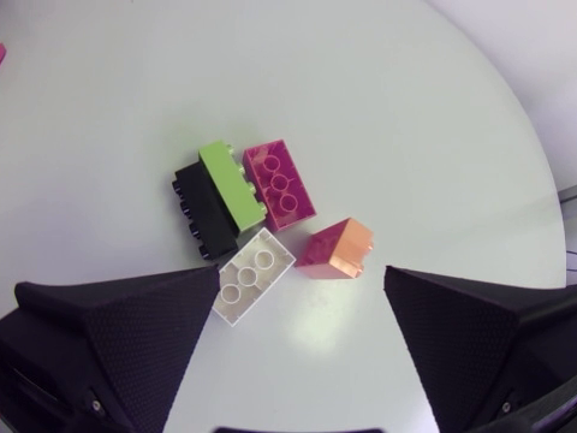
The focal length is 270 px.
Question: Need to know the nearer one: the orange brick near (338,250) or the white brick near (251,277).
Answer: the orange brick

Question: Could you check if the spot at (346,419) is closer to the camera than 43 cm?
Answer: yes

Question: distance camera the spot at (408,284)
Roughly is fine.
Answer: 9 cm

Question: Which has the lower depth value, the spot at (305,206) or the spot at (522,128)?
Answer: the spot at (305,206)

